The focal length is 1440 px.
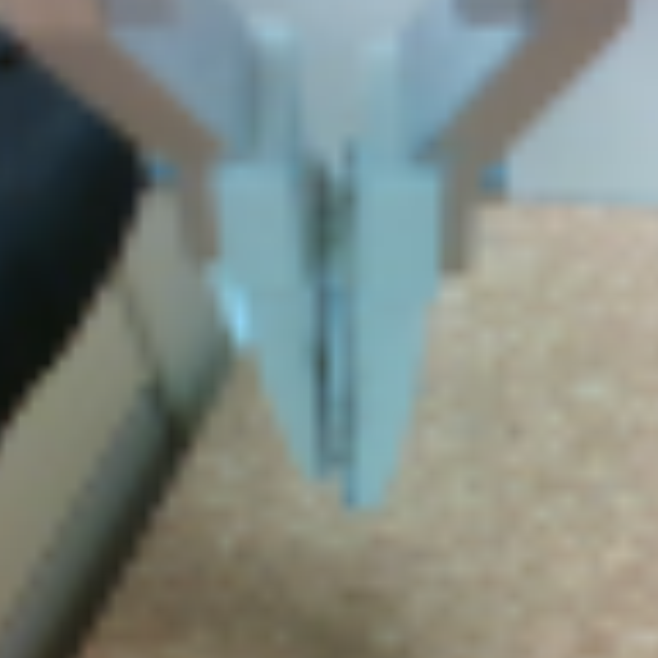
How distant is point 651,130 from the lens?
1.287ft

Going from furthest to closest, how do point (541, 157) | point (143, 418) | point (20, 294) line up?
point (541, 157) → point (143, 418) → point (20, 294)

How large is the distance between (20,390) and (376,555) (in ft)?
0.511

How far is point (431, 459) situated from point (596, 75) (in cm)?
11.9

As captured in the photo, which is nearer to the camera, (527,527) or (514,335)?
(527,527)

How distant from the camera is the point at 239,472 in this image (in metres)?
0.351

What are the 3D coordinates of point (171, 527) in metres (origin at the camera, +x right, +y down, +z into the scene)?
(-0.037, 0.047, 0.342)

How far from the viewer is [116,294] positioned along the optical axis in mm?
332

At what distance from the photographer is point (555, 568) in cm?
31.4

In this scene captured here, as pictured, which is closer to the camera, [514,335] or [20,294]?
[20,294]

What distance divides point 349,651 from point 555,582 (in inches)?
1.86

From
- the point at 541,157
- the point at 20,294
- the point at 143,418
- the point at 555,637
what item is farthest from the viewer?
the point at 541,157

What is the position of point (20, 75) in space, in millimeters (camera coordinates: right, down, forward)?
(-42, -35, 202)

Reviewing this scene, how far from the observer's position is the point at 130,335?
0.339m

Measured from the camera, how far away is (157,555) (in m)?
0.336

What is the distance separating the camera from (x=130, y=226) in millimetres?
203

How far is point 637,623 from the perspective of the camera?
30.0 cm

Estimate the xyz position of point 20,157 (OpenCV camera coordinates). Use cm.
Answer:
(-4.0, -2.2, 19.0)

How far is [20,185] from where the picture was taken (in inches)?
7.40

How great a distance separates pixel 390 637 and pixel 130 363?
0.090 meters

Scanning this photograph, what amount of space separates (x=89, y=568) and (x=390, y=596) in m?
0.075

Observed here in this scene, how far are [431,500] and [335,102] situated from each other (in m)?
0.146
